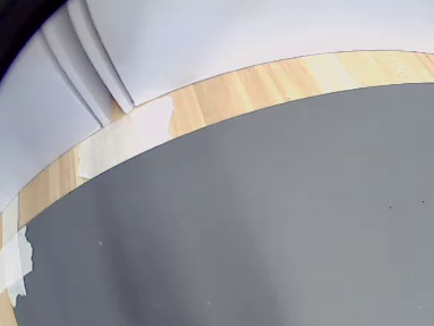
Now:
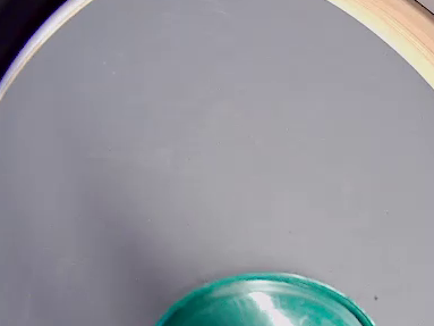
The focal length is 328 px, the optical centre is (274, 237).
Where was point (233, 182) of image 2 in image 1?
out of view
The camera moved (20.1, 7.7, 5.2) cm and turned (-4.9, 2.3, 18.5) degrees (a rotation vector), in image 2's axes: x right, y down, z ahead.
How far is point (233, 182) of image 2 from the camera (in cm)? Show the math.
Same point in image 1: out of view, so can't triangulate
Estimated depth ≈ 10.2 cm
